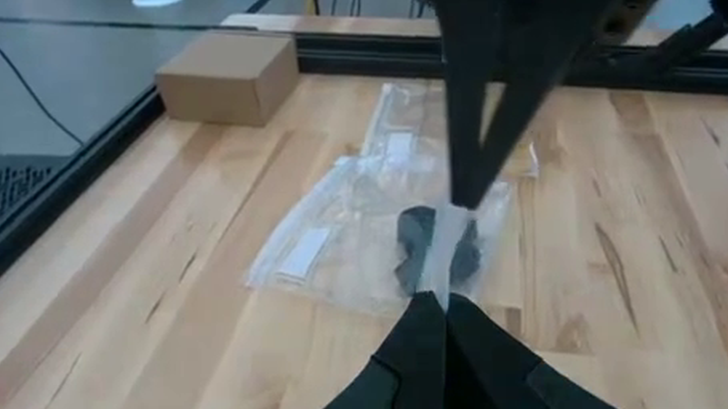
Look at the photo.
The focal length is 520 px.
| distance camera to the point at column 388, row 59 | 58.9 cm. |
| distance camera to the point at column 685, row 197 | 40.0 cm. |
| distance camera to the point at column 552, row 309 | 32.1 cm. |
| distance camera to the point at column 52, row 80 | 250.8 cm. |
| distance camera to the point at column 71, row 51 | 275.7 cm. |
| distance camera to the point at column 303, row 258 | 37.1 cm. |
